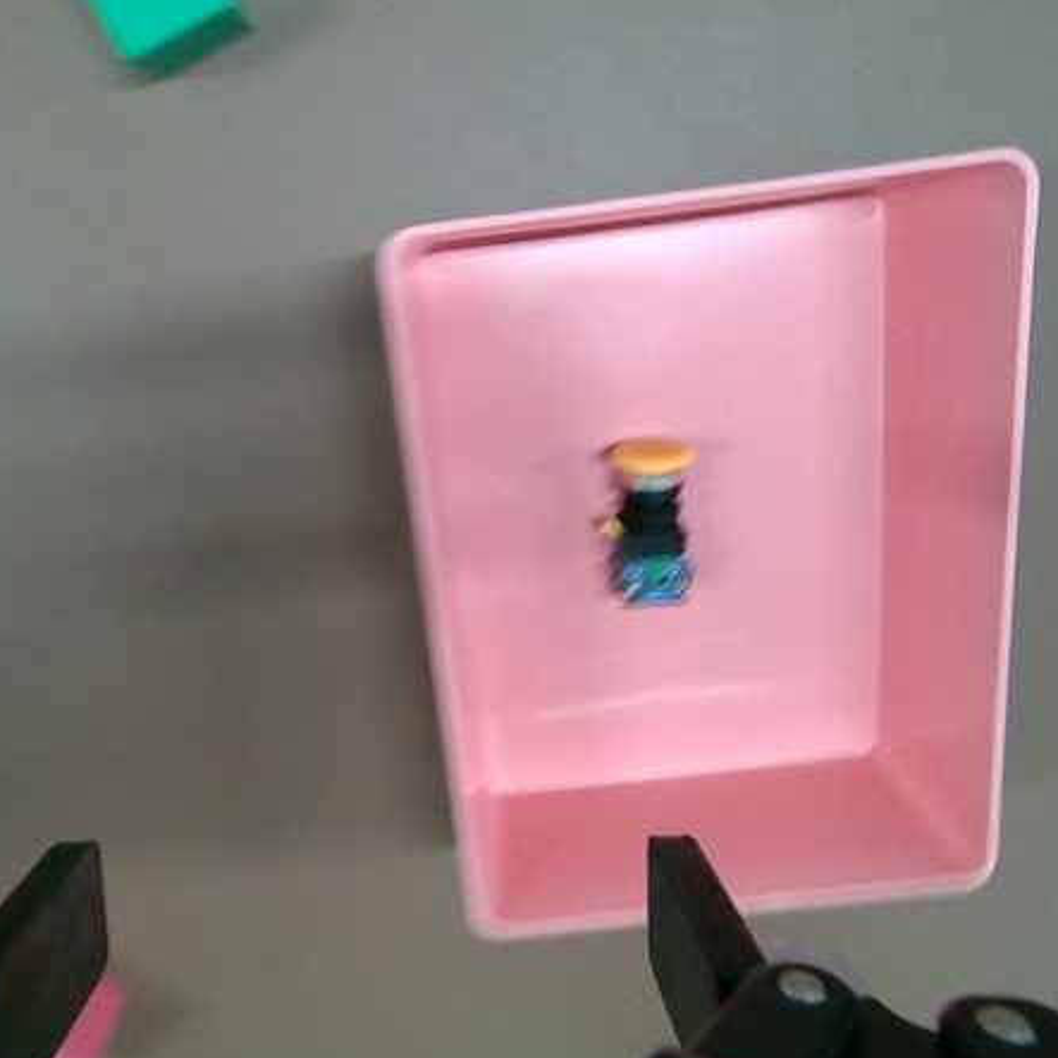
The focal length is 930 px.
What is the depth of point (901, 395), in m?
0.443
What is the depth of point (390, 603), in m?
0.496
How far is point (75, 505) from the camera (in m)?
0.481
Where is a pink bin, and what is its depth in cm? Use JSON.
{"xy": [822, 328], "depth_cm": 44.9}
